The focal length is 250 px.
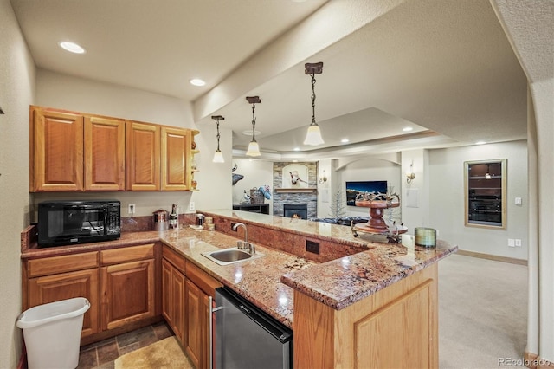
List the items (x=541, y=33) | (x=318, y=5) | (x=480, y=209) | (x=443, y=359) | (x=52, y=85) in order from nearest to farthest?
(x=541, y=33) → (x=318, y=5) → (x=443, y=359) → (x=52, y=85) → (x=480, y=209)

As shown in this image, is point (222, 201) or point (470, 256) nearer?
point (222, 201)

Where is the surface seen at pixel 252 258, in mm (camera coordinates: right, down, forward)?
(-188, 564, 1921)

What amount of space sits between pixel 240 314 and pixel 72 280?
1.86 metres

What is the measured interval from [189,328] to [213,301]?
0.60 metres

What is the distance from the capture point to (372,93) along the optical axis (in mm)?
2514

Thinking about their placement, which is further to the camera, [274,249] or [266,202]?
[266,202]

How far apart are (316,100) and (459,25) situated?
1.37 meters

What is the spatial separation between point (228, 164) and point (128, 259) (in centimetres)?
186

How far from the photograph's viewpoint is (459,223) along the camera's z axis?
5.64 metres

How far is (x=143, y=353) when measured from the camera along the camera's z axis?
220 centimetres

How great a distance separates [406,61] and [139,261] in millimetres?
2947

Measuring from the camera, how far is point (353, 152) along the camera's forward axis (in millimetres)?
6777

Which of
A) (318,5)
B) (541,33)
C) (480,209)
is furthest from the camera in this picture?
(480,209)

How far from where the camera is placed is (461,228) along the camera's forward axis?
561 cm

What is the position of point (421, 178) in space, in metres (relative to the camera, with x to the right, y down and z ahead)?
(3.41, -0.15, 5.96)

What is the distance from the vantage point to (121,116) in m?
2.94

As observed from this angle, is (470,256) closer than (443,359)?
No

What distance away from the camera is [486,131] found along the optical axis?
4082 millimetres

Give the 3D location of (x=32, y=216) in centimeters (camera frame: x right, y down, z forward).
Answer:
(-229, 30, 236)

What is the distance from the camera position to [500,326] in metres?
2.67

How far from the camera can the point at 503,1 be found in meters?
1.03

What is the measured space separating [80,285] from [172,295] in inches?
31.5
